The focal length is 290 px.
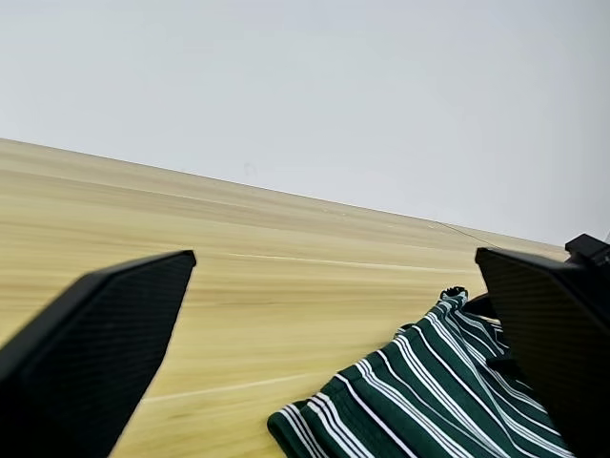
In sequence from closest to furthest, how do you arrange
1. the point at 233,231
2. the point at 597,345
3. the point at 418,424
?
1. the point at 597,345
2. the point at 418,424
3. the point at 233,231

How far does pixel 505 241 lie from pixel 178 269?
1029mm

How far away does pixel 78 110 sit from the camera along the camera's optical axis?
1.528 feet

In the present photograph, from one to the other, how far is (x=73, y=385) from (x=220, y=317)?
0.663 ft

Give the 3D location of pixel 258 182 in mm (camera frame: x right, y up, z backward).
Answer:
(-115, 135, -621)

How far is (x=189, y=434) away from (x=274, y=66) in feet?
1.88

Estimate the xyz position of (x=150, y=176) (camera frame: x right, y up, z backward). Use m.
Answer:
(-0.285, 0.120, -0.508)

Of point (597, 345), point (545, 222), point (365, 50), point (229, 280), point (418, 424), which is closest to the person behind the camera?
point (597, 345)

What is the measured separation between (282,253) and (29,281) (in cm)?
24.7

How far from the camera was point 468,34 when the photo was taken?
0.64m

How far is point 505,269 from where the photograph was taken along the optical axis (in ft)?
0.25

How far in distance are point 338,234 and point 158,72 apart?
0.41m

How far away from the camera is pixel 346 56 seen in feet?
1.87

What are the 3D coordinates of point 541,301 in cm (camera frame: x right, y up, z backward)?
(5.2, -1.3, -6.6)

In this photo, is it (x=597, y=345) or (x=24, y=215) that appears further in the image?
(x=24, y=215)

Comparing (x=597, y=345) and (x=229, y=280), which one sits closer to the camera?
(x=597, y=345)

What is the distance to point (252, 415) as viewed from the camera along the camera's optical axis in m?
0.18

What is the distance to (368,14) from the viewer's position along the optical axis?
55.3cm

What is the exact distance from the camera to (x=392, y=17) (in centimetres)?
57.1

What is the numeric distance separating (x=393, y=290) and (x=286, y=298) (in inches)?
6.32

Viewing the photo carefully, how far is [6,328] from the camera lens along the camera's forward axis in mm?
182

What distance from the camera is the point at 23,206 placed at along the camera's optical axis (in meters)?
0.32

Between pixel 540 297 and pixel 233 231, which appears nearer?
pixel 540 297
